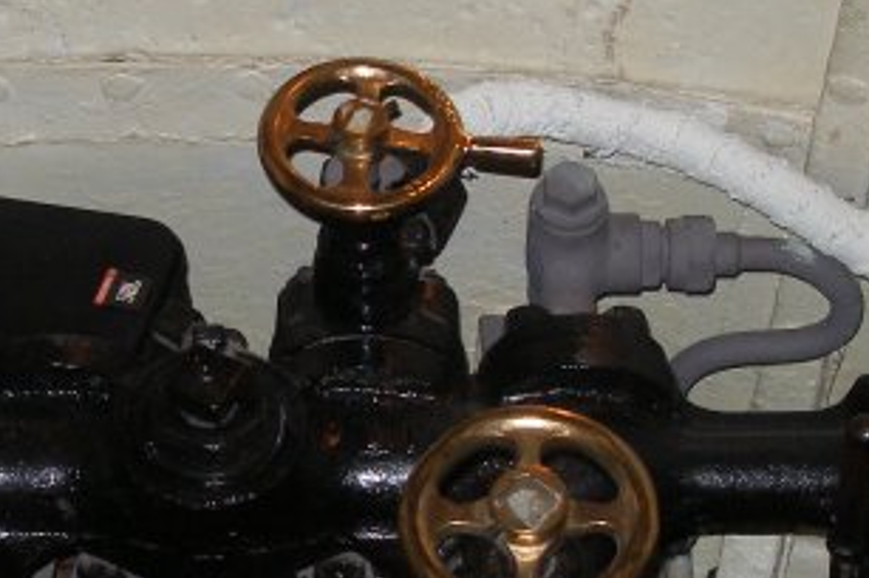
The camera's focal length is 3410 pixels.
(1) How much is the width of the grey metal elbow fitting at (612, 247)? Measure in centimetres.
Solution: 8.2 centimetres
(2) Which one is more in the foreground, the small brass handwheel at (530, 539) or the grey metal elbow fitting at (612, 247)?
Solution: the small brass handwheel
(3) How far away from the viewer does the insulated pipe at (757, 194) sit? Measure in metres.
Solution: 2.069 metres
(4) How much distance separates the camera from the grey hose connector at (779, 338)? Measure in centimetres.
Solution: 211.4 centimetres
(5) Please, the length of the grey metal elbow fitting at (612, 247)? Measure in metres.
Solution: 0.124 metres
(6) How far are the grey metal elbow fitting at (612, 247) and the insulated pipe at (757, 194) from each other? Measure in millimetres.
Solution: 108 millimetres
